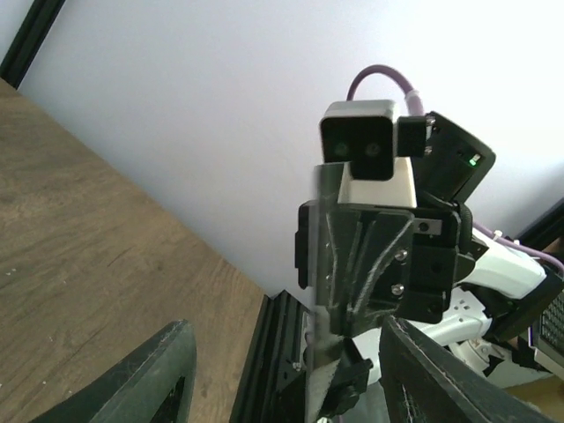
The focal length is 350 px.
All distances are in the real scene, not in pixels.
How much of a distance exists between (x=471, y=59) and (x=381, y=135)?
1.871 feet

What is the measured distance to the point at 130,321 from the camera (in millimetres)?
442

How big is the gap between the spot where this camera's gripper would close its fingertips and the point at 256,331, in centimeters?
55.1

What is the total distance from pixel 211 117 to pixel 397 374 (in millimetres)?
679

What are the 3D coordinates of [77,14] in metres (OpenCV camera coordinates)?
(-0.406, -0.389, 0.664)

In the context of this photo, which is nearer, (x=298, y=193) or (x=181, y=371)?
(x=181, y=371)

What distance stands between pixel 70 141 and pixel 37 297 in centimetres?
38.6

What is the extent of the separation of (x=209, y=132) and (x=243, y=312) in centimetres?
36.2

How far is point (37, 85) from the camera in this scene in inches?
27.86

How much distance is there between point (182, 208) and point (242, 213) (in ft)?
0.433

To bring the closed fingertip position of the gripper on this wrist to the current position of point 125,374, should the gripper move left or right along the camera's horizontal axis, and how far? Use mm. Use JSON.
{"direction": "left", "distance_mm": 30}

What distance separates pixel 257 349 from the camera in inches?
22.68

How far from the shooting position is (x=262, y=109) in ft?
2.244

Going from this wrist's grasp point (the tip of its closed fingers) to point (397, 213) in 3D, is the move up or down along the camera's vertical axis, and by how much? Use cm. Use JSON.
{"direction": "up", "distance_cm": 3.5}

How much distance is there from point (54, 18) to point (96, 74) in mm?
122

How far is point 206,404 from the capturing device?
0.428 m

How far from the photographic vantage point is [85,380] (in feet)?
1.146

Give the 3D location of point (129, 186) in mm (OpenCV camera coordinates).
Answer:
(-310, -56, 681)

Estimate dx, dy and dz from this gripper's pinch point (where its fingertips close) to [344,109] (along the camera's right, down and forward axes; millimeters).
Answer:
(33, -95, 103)

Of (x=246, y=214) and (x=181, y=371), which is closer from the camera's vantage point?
(x=181, y=371)

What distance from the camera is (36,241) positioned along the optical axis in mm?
434

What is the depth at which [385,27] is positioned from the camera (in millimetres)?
623

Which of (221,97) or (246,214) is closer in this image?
(221,97)

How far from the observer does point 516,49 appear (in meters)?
0.613

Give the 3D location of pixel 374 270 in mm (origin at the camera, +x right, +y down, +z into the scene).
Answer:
(43, 27, 165)

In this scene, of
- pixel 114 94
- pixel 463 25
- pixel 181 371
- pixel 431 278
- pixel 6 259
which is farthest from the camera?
pixel 114 94

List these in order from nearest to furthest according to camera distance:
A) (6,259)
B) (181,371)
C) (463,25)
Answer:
(181,371) < (6,259) < (463,25)
